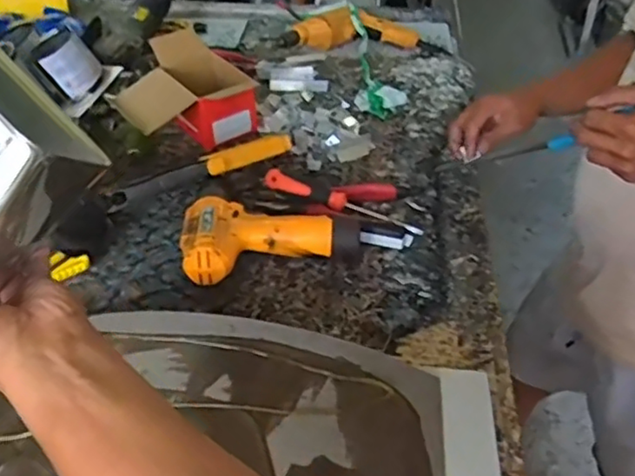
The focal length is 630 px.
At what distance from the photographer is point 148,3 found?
130.7 centimetres

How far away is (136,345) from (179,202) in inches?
12.65

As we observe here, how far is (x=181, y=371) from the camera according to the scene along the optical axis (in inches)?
20.50

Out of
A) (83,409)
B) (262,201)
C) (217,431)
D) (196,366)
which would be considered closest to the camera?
(83,409)

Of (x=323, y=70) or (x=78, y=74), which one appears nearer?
(x=78, y=74)

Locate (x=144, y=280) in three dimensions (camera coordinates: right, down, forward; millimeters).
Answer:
(-195, 48, 702)

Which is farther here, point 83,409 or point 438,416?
point 438,416

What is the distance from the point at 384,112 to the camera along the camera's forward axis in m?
1.013

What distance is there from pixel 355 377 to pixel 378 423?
0.045m

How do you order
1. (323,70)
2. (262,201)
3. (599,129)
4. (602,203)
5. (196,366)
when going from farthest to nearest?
1. (323,70)
2. (262,201)
3. (602,203)
4. (599,129)
5. (196,366)

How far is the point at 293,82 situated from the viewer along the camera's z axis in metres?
1.099

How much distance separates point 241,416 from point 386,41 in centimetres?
95.1

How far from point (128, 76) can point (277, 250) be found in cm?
47.0

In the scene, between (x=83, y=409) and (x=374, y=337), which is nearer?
(x=83, y=409)

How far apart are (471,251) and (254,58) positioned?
1.922 ft

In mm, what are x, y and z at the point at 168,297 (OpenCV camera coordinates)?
(-163, 65, 682)

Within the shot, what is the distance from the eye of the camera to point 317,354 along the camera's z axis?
21.63 inches

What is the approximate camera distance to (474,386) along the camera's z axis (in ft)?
1.946

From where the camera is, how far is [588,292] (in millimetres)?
824

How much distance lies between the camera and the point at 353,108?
102.3 centimetres

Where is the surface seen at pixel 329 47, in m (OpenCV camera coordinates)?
(0.022, -0.372, 1.236)

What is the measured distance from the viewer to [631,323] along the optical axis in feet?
2.589

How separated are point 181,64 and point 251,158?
25.8 cm
